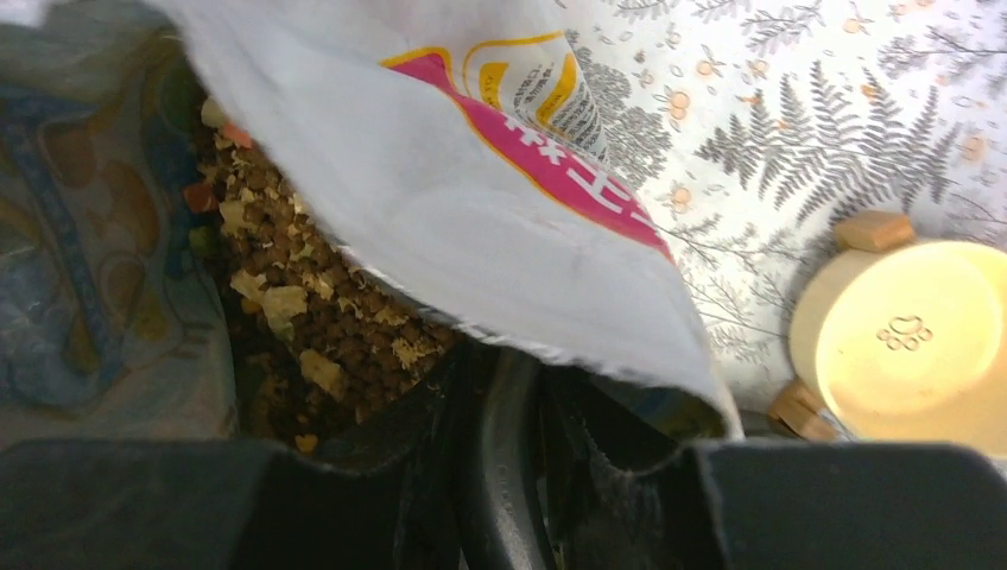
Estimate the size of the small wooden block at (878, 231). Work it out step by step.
Real size ≈ 4.4 cm
Opposite edges: (834, 231), (913, 231)
Size in the image = 913 − 834 = 79 px
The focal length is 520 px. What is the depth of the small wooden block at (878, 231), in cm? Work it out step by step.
Distance = focal length × real size / size in the image = 520 × 4.4 / 79 = 29.0 cm
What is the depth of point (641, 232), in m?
0.110
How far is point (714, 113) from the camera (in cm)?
32.6
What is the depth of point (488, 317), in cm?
8.1
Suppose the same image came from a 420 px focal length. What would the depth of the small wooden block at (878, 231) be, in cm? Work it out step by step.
Distance = focal length × real size / size in the image = 420 × 4.4 / 79 = 23.4 cm
